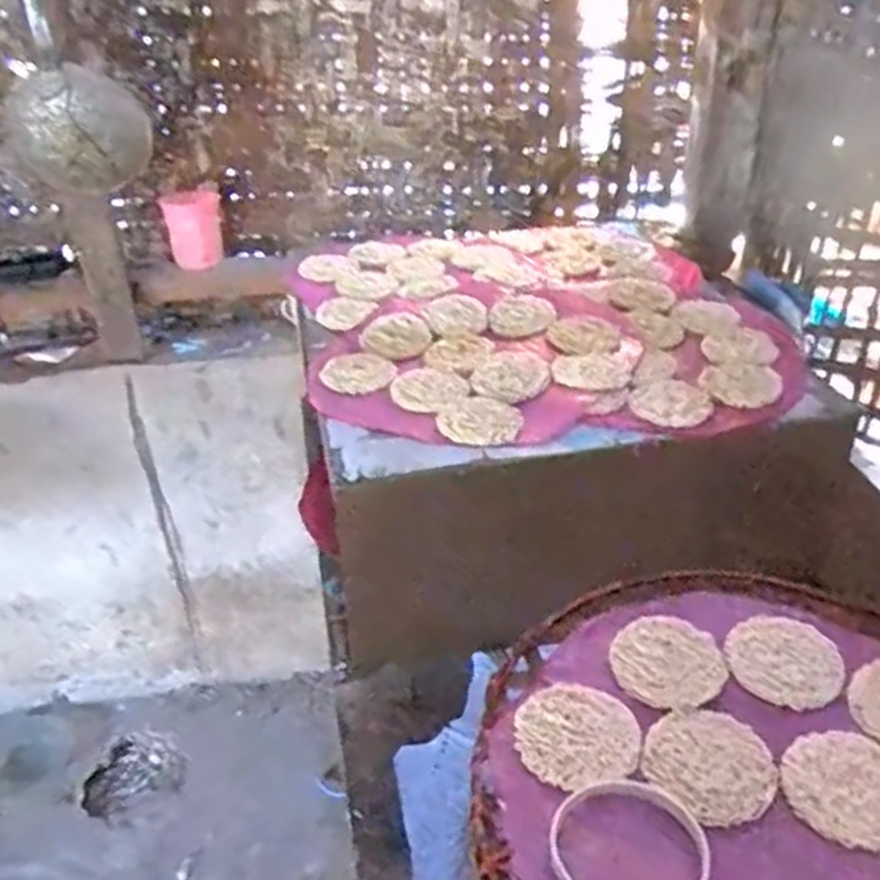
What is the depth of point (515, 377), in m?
0.90
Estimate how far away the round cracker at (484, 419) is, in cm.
84.0
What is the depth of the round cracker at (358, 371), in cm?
92.8
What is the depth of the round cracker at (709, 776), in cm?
54.9
